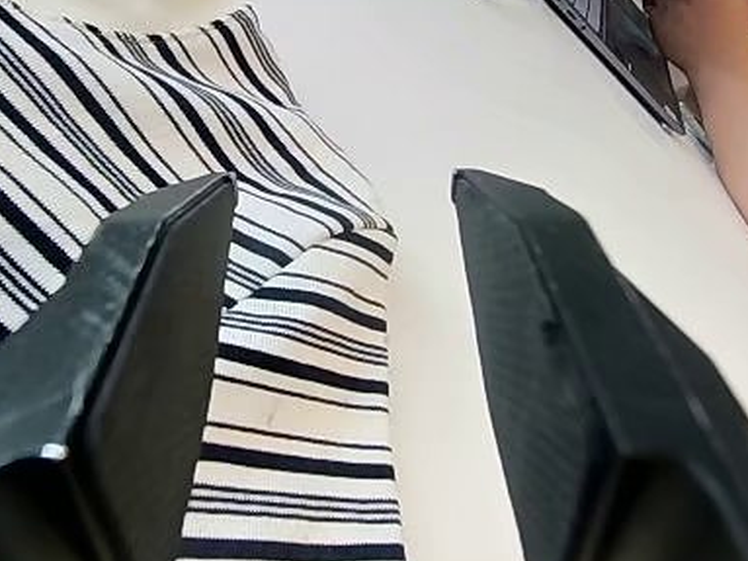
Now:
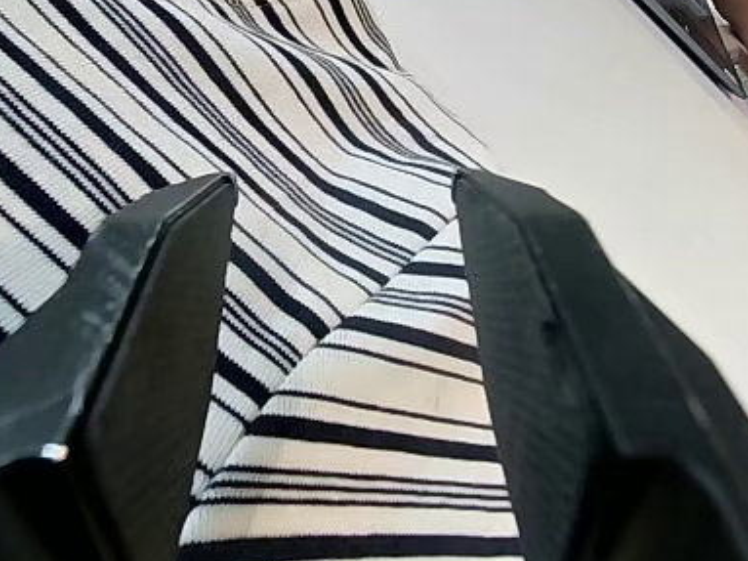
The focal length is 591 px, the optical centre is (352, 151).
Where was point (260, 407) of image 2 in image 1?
hidden
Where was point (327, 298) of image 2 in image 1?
hidden
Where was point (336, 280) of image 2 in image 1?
hidden
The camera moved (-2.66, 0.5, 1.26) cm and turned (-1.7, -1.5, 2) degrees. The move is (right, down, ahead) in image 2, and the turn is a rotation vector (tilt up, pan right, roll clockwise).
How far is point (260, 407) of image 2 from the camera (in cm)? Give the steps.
Match in image 1: hidden, so can't triangulate
Estimated depth: about 10.6 cm
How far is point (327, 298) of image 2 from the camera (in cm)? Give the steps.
Match in image 1: hidden, so can't triangulate
Estimated depth: about 12.9 cm
